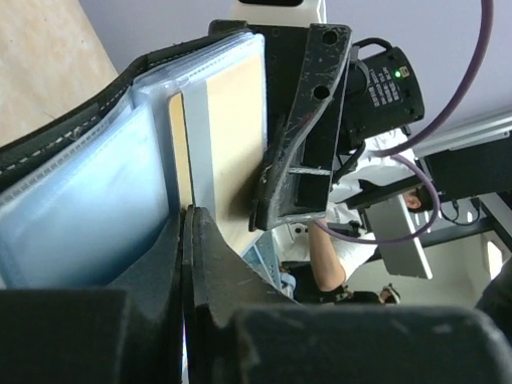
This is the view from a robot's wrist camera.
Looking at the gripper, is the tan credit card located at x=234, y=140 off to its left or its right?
right

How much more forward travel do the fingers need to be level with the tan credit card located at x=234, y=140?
3.3 cm

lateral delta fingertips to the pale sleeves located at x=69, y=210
left 3.0 cm

